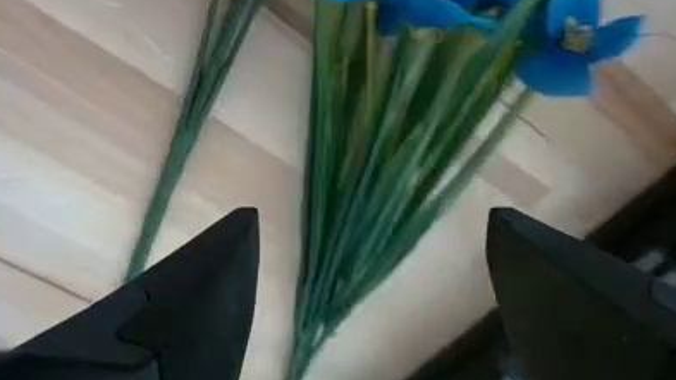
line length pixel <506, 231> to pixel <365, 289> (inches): 4.1
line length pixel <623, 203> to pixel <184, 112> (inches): 5.7
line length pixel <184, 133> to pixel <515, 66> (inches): 3.9
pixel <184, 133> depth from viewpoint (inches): 6.7
